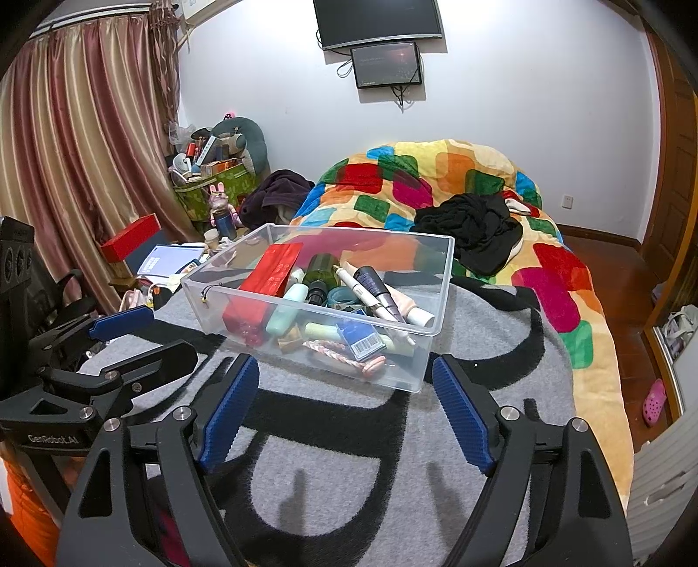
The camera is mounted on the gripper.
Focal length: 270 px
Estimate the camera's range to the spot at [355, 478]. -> approx. 147 millimeters
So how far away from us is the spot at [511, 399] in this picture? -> approx. 178 millimeters
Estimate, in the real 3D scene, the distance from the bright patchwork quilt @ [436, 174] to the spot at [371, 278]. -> approx. 699 millimeters
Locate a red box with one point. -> [266, 284]
